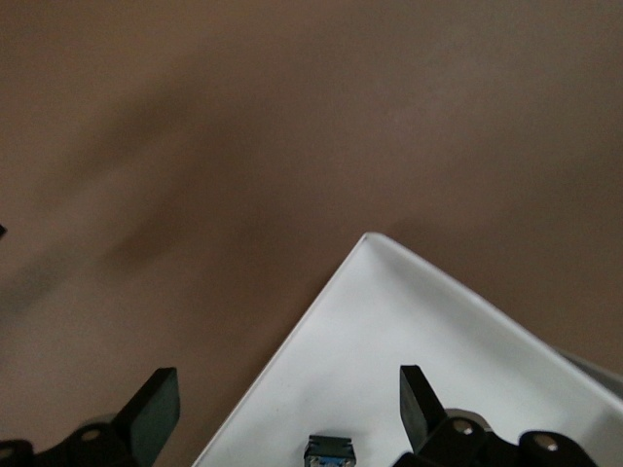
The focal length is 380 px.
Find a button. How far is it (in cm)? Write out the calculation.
Position in the image: (328, 452)
Endpoints: (305, 450), (353, 450)
Apparent span = 353 − 305 = 48 px
True span ≈ 3.6 cm
Depth = focal length × true span ÷ apparent span = 380 × 3.6 ÷ 48 = 28.5 cm
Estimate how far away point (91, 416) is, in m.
0.36
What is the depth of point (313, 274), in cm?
35.7
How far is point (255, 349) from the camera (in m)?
0.36
